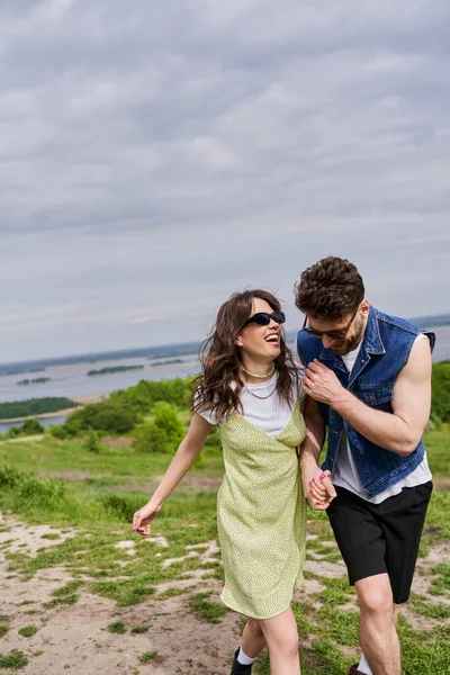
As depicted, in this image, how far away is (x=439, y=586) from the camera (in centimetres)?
617

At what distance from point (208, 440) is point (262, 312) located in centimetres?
5200

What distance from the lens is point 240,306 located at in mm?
3543

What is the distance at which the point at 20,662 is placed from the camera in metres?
4.95

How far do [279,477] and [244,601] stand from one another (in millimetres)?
634

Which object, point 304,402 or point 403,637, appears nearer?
point 304,402

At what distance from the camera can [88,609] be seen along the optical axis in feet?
19.8

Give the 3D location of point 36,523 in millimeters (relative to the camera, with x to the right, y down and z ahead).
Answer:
(-2760, 2727, 10148)

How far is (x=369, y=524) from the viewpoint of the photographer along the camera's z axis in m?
3.50

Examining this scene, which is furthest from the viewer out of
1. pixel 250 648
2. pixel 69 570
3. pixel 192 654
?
pixel 69 570

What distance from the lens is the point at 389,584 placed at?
3.45 m

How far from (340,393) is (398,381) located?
0.34 metres

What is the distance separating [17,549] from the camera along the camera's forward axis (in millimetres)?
8680

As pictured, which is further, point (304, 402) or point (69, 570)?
point (69, 570)

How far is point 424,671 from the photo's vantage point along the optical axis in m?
4.56

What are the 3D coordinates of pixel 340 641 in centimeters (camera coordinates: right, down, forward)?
(84, 222, 506)

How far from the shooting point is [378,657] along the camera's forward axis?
339 centimetres

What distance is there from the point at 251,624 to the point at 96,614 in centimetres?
251

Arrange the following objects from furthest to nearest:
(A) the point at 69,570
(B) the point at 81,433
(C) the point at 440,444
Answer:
(B) the point at 81,433 > (C) the point at 440,444 > (A) the point at 69,570

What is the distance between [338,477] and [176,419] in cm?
4578

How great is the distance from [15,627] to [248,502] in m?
3.26

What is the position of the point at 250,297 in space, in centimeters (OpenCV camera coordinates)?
(13, -21, 356)
